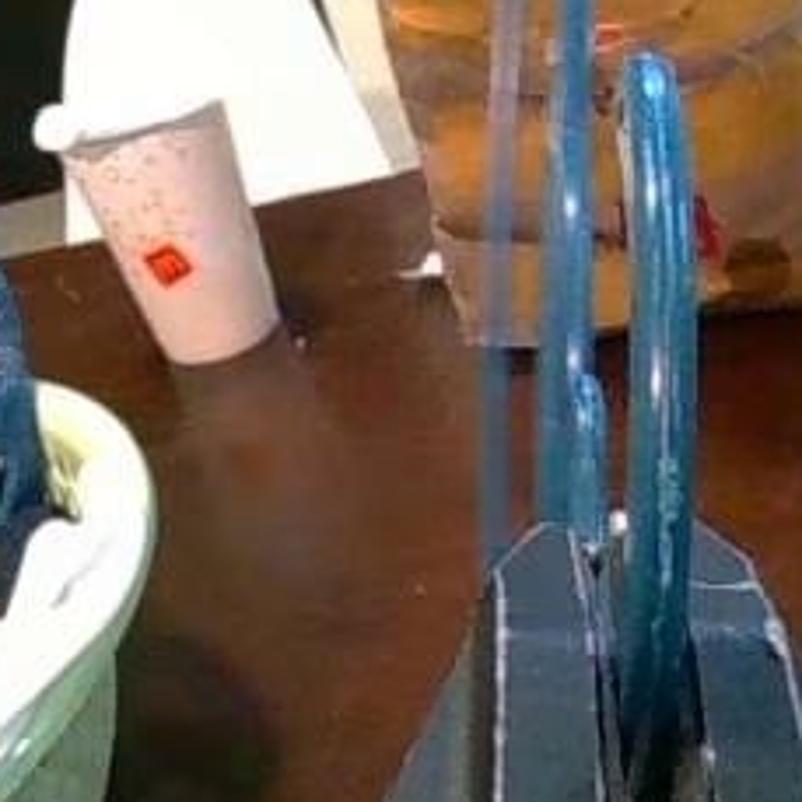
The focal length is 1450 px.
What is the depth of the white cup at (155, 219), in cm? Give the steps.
True span ≈ 11.3 cm
Endpoints: (132, 131), (194, 361)
Apparent span = sqrt((194 - 132)^2 + (361 - 131)^2) = 238 px
Depth = focal length * true span / apparent span = 1450 * 11.3 / 238 = 68.8 cm
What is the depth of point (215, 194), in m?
0.652
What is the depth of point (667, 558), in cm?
8.3
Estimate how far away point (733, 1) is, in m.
0.464
